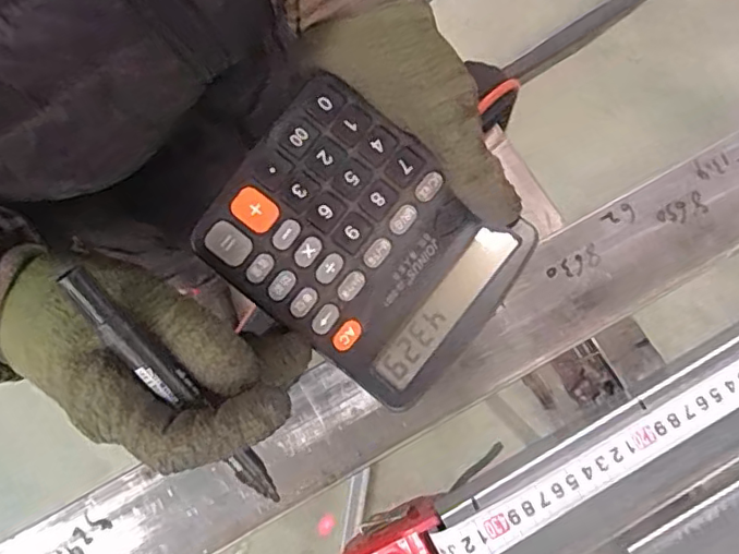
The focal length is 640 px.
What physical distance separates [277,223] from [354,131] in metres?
0.06

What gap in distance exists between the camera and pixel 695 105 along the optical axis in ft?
4.36

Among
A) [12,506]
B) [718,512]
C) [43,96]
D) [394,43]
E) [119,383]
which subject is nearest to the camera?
[43,96]

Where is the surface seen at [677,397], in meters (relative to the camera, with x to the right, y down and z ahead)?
(0.181, 0.071, 0.376)

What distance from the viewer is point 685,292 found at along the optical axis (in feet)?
4.22

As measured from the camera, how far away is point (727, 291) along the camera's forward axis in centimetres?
129.2

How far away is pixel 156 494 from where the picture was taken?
43.1 cm

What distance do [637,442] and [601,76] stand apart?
116.2 centimetres

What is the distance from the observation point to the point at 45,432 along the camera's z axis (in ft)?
4.27

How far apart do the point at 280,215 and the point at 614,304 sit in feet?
0.84

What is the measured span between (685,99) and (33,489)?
61.17 inches

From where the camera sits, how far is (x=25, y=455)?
1.29 meters

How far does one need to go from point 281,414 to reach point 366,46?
178 mm

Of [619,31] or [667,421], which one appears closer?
[667,421]

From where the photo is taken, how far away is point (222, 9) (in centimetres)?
25.9

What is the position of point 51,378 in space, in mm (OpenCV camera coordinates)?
(-142, 46, 286)

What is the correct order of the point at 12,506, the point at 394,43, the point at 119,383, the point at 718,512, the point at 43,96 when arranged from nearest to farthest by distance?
the point at 43,96
the point at 119,383
the point at 394,43
the point at 718,512
the point at 12,506

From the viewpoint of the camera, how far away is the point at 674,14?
1.39 m

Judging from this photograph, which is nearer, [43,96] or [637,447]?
[43,96]

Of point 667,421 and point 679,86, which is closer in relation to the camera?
point 667,421

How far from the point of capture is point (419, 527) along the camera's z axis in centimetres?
39.3

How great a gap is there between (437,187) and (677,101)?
3.984 ft

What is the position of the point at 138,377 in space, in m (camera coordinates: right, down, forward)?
(-0.099, 0.043, 0.273)
